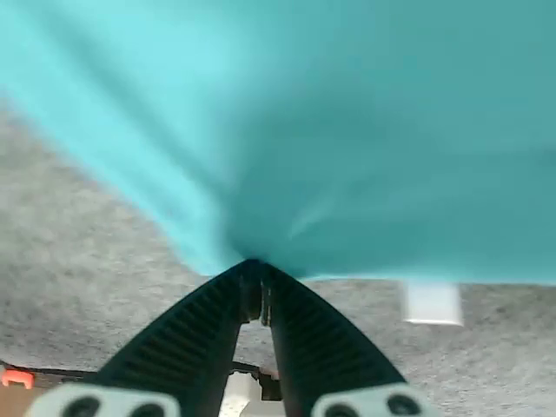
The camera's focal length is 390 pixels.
Q: How far away from the viewer does point (x=395, y=50) sit?
A: 91 millimeters, roughly.
Q: How far away from the viewer does the teal shirt located at (x=347, y=130) sit?
A: 105 millimeters, roughly.
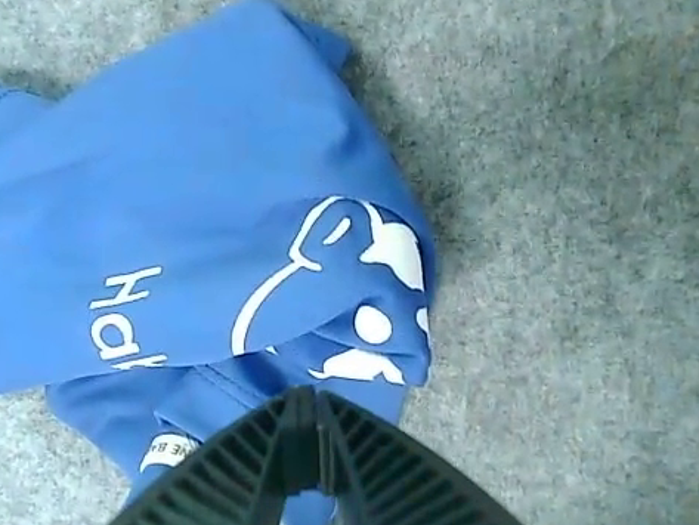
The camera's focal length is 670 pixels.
Q: How far away from the viewer does the blue shirt located at (x=167, y=247) sit?
A: 205 millimeters, roughly.
Q: How far away from the viewer does point (x=178, y=132) sit?
A: 205 millimeters, roughly.
